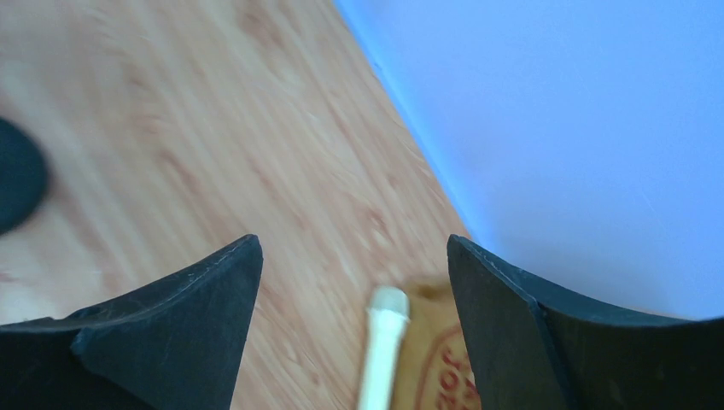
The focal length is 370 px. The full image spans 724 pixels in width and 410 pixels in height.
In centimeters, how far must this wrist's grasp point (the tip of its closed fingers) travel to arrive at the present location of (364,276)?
32.6

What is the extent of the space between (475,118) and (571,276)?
10.71 inches

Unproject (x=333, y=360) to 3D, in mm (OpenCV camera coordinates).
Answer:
(-28, 177, 412)

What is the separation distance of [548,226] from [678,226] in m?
0.14

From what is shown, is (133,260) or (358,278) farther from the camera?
(358,278)

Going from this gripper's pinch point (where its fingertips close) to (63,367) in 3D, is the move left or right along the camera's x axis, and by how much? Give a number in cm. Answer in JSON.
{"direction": "left", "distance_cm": 3.6}

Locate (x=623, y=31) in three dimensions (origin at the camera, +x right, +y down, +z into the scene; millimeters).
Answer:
(277, -179, 378)

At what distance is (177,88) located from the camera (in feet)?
1.31

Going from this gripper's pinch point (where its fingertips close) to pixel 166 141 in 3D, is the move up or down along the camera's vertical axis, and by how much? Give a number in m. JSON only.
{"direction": "up", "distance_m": 0.082}

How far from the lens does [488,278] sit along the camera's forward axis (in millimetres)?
107

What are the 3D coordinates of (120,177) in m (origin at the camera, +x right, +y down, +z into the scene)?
(-0.226, -0.024, 0.346)

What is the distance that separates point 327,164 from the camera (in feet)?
1.58

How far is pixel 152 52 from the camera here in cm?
39.5

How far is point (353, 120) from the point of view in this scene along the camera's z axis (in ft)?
1.73

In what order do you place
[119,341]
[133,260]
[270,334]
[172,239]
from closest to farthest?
[119,341] → [133,260] → [172,239] → [270,334]

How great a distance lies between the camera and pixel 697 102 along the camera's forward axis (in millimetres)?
365

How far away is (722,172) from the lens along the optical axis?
37.6 centimetres

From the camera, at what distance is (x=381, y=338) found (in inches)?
16.34

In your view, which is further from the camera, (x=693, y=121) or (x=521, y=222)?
(x=521, y=222)

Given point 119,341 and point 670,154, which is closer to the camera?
point 119,341

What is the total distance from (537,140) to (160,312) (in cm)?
50.7

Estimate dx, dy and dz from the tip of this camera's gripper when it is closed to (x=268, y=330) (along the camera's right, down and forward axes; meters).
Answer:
(-0.088, 0.116, 0.233)

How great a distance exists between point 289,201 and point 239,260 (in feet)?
1.04

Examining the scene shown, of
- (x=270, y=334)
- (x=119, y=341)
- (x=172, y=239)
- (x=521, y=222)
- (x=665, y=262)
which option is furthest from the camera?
(x=521, y=222)

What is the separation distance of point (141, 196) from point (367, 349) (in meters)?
0.29

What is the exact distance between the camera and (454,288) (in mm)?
145

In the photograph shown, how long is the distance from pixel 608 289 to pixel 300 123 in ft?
1.58
